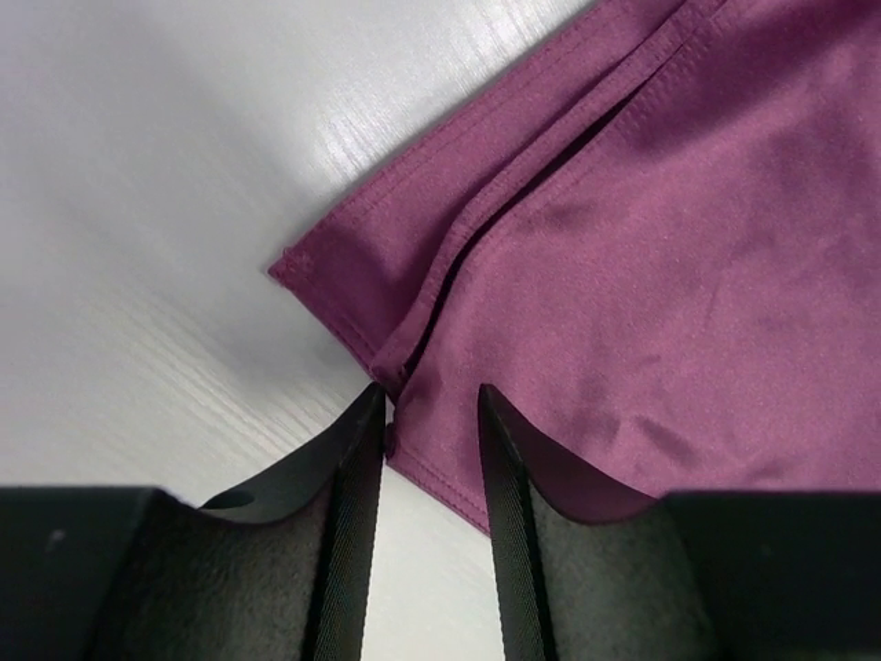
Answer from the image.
Gripper pointing at the cloth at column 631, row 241 with under 1.2 inches of offset from its axis? (yes/no)
=> no
